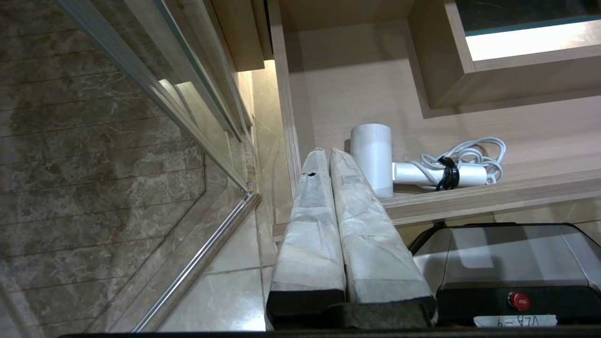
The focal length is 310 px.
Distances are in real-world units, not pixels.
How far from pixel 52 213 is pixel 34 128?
0.239 m

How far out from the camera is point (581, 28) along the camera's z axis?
59.8 cm

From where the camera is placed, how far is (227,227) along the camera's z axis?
0.700 m

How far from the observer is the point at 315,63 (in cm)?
55.0

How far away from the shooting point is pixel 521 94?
515 mm

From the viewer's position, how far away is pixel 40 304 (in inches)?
26.10

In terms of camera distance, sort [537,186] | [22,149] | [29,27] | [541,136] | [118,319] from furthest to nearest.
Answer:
1. [29,27]
2. [22,149]
3. [118,319]
4. [541,136]
5. [537,186]

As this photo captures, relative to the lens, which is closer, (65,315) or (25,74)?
(65,315)

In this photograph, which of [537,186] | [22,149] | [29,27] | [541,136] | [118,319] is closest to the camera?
[537,186]

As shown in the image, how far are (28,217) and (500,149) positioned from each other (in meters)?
0.980

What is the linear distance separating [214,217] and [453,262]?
49.1cm

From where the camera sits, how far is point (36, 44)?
2.825 ft

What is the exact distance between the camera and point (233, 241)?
71.7cm

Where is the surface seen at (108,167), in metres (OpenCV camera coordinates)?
(-0.465, -0.018, 0.749)

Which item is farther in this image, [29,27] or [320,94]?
[29,27]

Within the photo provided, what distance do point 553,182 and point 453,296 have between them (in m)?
0.209

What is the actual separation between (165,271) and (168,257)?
2.9 cm

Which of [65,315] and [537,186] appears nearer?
[537,186]

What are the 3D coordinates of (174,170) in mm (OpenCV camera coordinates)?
(-303, -12, 747)

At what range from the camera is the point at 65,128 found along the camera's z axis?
78.1cm

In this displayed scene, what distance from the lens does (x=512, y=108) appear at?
0.525 metres

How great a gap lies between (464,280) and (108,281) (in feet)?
2.303

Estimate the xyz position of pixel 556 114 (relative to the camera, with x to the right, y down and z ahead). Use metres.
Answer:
(0.438, -0.103, 0.524)
